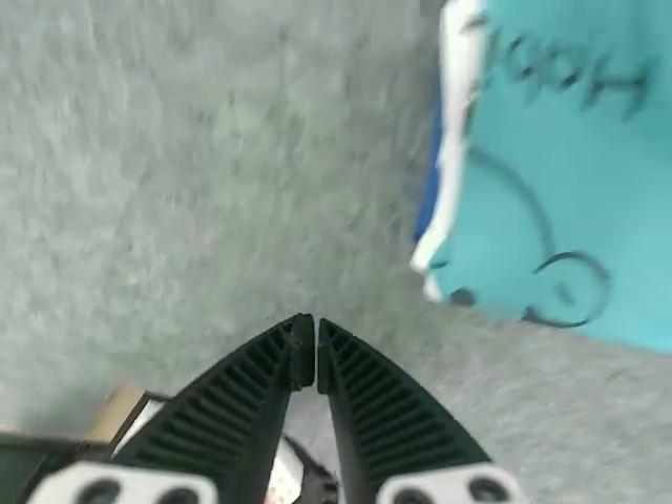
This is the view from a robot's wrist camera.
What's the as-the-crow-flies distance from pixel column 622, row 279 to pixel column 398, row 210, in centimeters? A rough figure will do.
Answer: 9
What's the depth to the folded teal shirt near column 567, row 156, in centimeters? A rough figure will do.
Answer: 15
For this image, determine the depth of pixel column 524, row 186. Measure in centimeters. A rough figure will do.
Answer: 15
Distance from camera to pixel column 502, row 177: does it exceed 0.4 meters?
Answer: No
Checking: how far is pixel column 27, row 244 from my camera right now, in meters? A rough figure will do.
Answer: 0.22
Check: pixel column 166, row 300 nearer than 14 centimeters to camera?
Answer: No
